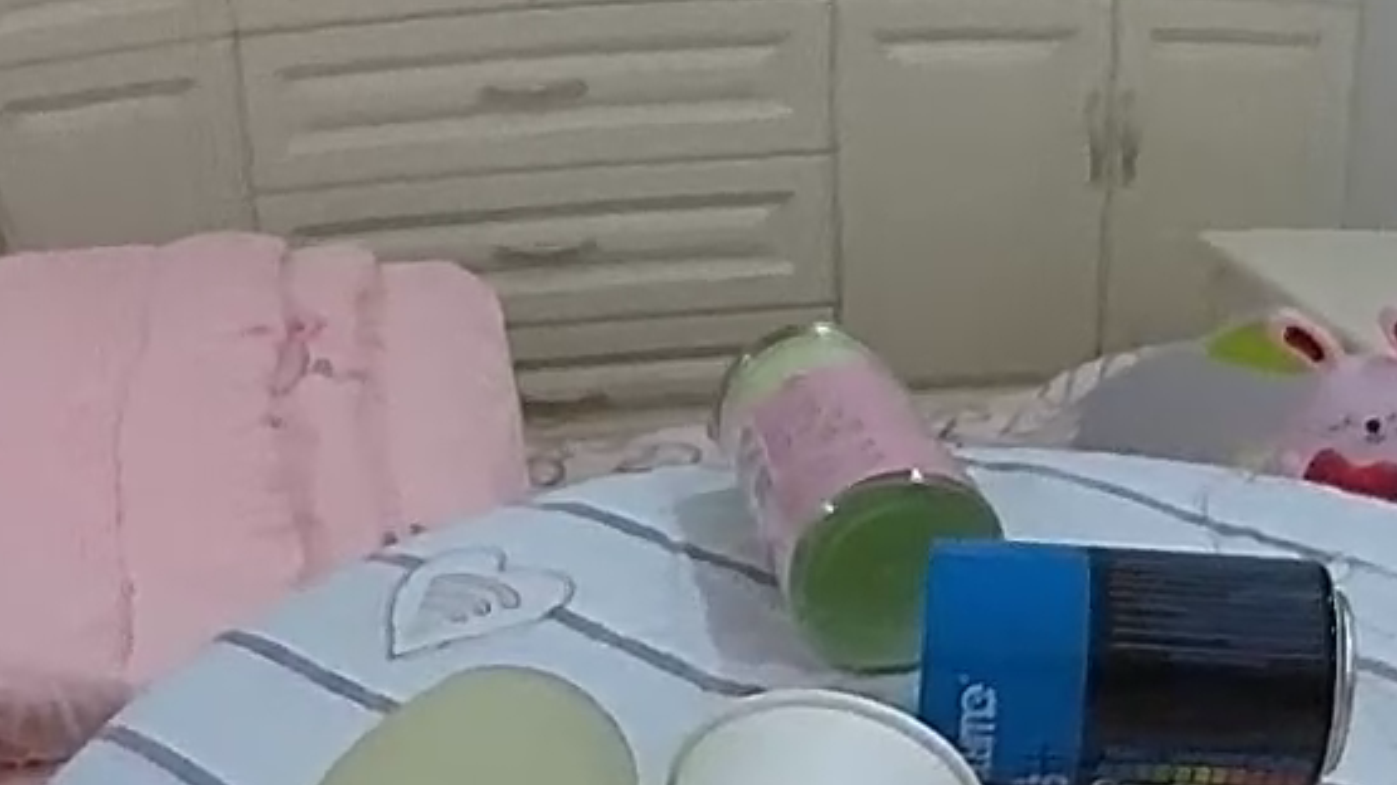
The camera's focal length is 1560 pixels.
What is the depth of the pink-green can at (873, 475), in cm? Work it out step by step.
Real size ≈ 6.1 cm
Opposite edges: (768, 555), (930, 432)
Size in pixels = sqrt((930 - 768)^2 + (555 - 432)^2) = 203 px
Depth = focal length * real size / size in pixels = 1560 * 6.1 / 203 = 46.9 cm
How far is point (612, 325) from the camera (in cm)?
210.2
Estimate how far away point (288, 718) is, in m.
0.436
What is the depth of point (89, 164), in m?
1.907
